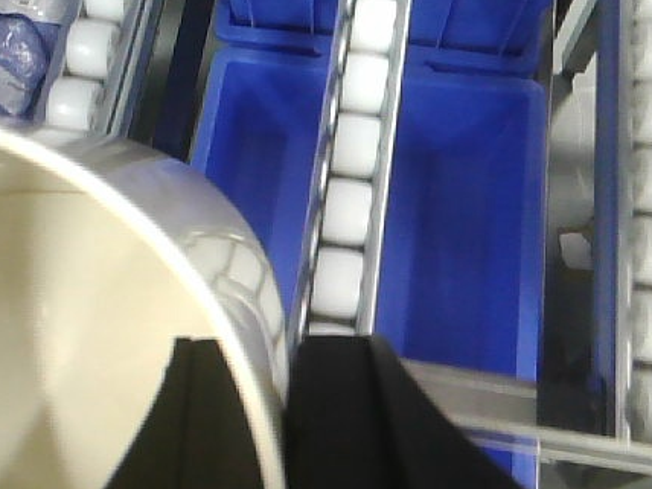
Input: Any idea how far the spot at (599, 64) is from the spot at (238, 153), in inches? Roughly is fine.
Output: About 20 inches.
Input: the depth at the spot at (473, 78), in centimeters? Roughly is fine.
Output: About 79 centimeters.
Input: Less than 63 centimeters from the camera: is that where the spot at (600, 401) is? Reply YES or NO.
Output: YES.
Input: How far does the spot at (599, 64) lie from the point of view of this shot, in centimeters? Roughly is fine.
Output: About 45 centimeters.
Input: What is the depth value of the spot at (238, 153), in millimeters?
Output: About 882 millimeters.
